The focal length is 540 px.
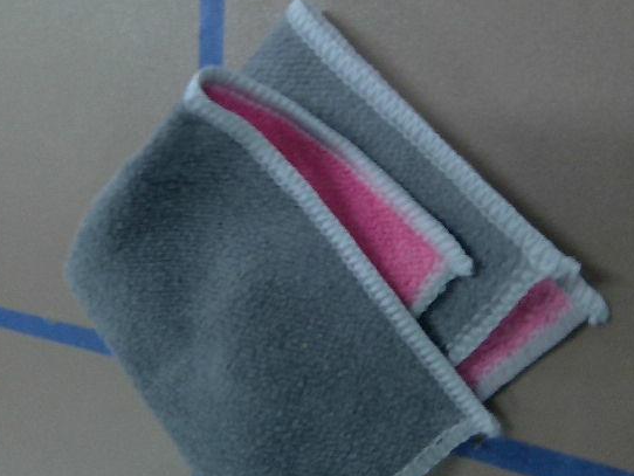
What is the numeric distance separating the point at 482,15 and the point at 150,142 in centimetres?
10.6

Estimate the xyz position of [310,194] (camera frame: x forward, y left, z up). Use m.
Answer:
(0.160, 0.002, 0.013)

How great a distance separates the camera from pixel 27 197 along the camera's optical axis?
226 millimetres

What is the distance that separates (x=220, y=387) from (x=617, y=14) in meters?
0.153

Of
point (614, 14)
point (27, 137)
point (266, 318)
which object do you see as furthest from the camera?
point (27, 137)

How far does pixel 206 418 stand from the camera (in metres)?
0.180

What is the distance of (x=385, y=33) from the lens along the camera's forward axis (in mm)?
151

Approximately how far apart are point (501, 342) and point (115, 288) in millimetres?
129

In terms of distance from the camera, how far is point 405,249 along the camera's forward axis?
0.150m

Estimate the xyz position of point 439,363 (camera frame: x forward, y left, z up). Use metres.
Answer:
(0.149, -0.034, -0.035)

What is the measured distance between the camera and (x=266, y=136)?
0.532 feet

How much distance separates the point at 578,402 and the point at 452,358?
34 millimetres

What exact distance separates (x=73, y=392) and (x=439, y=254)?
0.167 meters

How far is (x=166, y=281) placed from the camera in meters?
0.183

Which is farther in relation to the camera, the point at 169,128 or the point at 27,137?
the point at 27,137

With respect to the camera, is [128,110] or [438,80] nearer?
[438,80]

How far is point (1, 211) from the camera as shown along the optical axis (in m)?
0.234

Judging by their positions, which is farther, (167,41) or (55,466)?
(55,466)

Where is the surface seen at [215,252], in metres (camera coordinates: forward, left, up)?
(0.175, 0.032, -0.005)

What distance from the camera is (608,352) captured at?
13.4 cm

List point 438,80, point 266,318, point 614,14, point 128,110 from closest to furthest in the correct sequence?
1. point 614,14
2. point 438,80
3. point 266,318
4. point 128,110

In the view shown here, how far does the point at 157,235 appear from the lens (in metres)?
0.181
